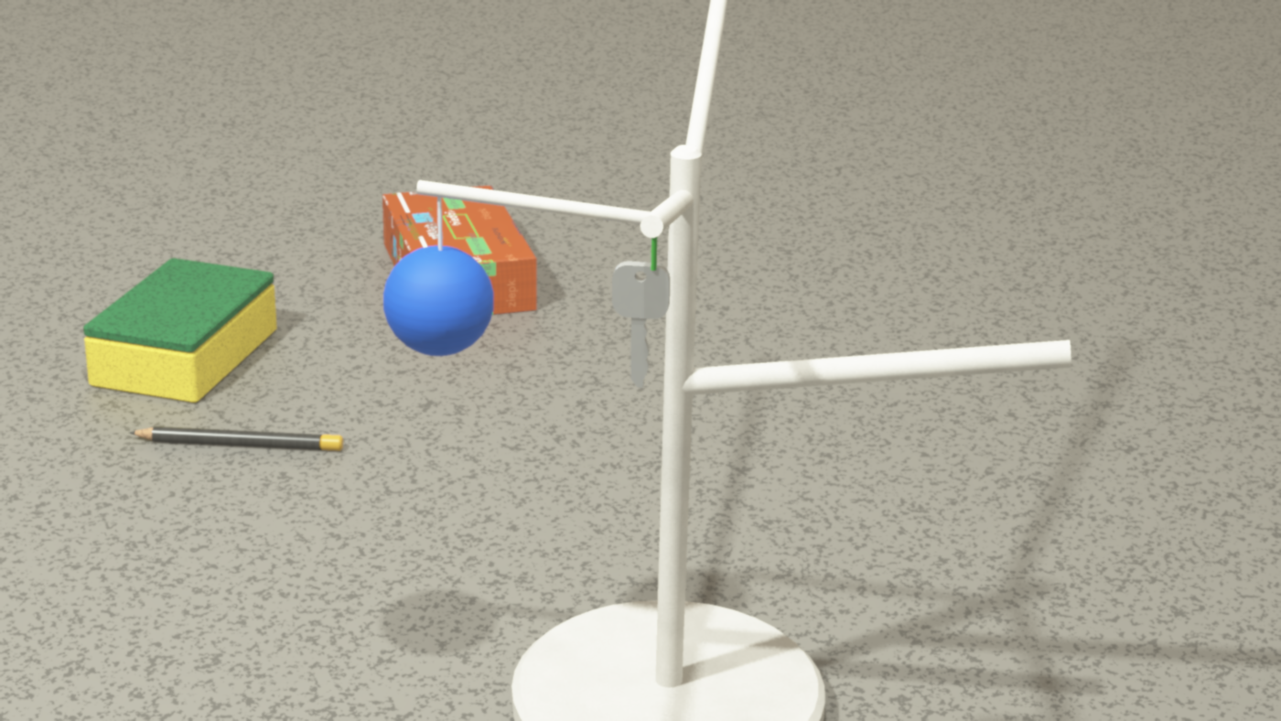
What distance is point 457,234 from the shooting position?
1.265 meters

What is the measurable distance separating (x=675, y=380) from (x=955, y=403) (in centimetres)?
36.8

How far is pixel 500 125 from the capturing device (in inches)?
60.64

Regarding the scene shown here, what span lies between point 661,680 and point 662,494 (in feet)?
0.285

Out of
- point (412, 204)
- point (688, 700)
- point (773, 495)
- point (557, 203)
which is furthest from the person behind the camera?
point (412, 204)

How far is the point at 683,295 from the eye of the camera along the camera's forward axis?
2.644 feet

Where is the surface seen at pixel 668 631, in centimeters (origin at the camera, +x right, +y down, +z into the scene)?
(1.1, 11.0, 87.1)

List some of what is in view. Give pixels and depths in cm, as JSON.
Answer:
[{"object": "pen", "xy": [242, 438], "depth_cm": 108.9}, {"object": "ball", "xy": [438, 300], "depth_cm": 80.6}]

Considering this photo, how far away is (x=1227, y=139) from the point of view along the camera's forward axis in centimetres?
154.8

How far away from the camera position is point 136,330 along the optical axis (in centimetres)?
113.1

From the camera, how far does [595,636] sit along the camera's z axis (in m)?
0.917

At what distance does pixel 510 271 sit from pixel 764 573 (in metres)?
0.315

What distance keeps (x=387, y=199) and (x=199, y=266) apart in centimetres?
14.8

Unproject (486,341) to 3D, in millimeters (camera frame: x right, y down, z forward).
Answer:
(-87, -11, 1213)

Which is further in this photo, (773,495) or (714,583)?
(773,495)

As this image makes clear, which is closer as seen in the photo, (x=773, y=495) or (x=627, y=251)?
(x=773, y=495)

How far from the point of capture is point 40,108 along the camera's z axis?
61.12 inches

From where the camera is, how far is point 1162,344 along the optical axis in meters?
1.229
